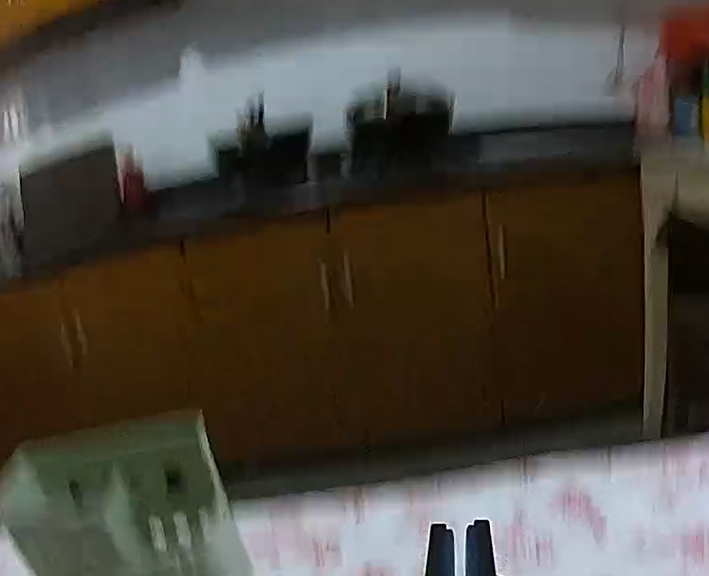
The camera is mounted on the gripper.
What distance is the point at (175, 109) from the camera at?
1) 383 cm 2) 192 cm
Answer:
2
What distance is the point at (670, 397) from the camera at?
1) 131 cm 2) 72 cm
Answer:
1
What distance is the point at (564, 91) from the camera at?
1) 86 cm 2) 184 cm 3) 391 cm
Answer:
2
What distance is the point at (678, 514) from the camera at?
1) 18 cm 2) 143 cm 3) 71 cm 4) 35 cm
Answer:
4
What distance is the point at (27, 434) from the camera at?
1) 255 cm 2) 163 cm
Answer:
2
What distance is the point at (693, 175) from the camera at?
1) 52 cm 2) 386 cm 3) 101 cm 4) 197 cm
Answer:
3
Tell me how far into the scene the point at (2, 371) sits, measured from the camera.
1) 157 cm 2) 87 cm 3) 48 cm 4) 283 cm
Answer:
1
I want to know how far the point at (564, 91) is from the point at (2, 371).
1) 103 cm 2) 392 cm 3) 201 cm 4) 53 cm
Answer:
3
